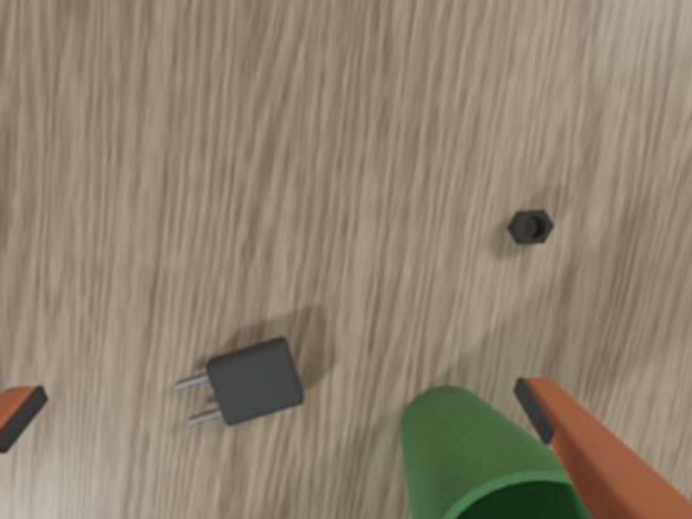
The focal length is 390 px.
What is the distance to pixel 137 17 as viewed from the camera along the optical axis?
0.585 ft

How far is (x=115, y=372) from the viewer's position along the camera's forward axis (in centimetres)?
19.0

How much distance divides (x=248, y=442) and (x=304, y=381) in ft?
0.143

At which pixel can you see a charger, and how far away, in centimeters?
[249,383], 18.0 centimeters

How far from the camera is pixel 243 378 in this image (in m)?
0.180

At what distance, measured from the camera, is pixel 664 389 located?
0.680ft

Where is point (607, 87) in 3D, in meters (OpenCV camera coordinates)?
(0.121, -0.080, 0.194)

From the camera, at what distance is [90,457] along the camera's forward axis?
0.193 m

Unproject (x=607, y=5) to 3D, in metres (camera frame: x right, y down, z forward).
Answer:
(0.118, -0.116, 0.191)

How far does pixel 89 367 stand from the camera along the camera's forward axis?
0.189 metres

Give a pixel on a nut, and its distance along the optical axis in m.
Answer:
(540, 230), 0.193 m

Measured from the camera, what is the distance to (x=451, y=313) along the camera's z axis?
19.8 centimetres

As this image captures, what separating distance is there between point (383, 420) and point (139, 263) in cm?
14.6

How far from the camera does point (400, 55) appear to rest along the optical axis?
18.7 centimetres
